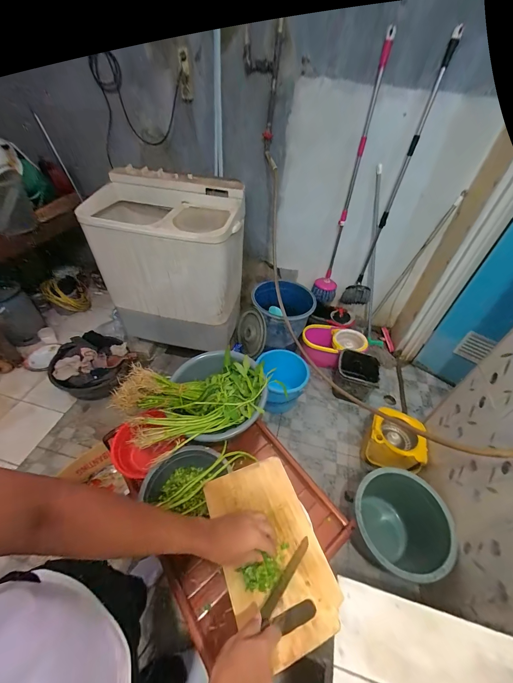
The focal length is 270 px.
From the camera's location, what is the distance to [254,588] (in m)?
0.46

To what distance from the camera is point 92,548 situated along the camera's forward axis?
1.057ft

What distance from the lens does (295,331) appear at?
180.5 cm

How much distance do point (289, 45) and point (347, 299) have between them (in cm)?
150.3

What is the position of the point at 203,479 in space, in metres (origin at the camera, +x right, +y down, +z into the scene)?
(-0.135, 0.354, 0.686)

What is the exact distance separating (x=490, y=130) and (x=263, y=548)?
2155 mm

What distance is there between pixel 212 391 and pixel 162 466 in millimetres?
236

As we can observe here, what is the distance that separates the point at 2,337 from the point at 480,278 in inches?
105.85

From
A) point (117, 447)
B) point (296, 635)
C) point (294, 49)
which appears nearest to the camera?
point (296, 635)

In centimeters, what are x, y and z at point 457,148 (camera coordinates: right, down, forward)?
(111.5, -107.6, 148.5)

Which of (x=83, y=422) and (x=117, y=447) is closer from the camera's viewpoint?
(x=117, y=447)

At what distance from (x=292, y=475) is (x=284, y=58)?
82.90 inches

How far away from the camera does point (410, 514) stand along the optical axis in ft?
3.76

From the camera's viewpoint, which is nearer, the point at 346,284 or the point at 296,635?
the point at 296,635

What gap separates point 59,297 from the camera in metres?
1.86

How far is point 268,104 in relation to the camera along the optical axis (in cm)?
168.6

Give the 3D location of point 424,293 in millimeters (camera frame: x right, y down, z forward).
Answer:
(1220, -351, 1933)

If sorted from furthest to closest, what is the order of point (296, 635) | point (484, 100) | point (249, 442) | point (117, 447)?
point (484, 100) > point (249, 442) > point (117, 447) > point (296, 635)

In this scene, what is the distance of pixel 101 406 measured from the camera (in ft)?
4.83

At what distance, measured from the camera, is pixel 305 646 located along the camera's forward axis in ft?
1.38

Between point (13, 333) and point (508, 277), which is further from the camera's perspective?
point (13, 333)

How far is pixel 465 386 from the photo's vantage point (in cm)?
112.6

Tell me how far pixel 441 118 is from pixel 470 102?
0.13m
